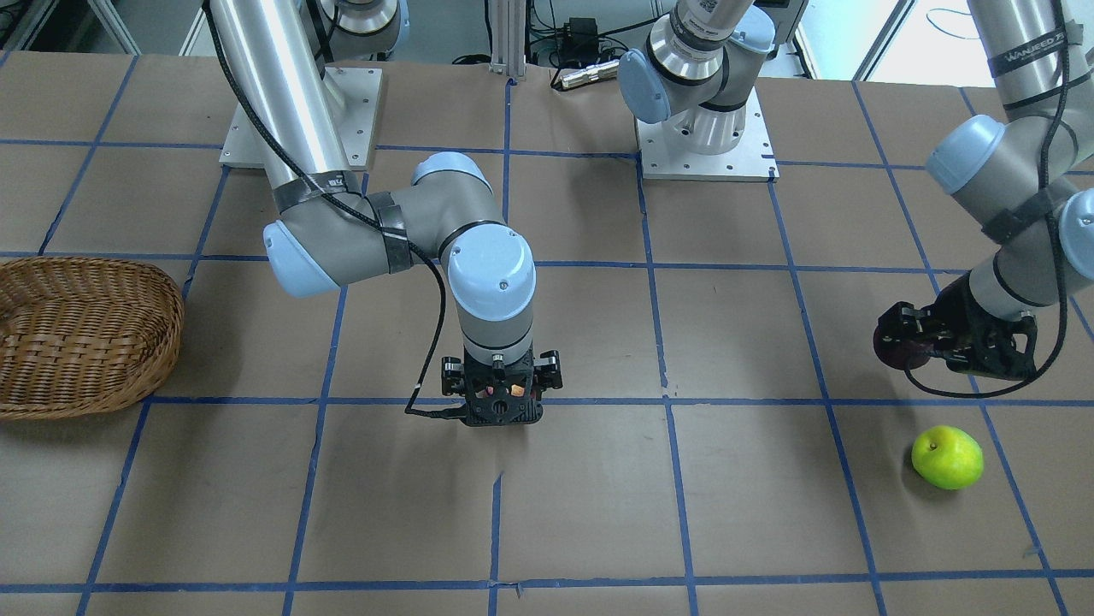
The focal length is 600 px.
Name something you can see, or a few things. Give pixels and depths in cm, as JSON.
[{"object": "aluminium frame post", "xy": [506, 18], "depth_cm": 109.0}]
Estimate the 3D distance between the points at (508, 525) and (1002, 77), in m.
0.765
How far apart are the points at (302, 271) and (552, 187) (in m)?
0.587
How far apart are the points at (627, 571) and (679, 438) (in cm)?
19.2
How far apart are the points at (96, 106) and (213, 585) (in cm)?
91.5
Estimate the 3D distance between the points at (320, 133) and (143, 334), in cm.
52.3
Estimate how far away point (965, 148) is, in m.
0.586
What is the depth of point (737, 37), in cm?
91.0
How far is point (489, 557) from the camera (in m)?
0.748
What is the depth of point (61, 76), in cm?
114.1
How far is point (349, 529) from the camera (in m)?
0.760
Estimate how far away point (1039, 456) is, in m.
0.853
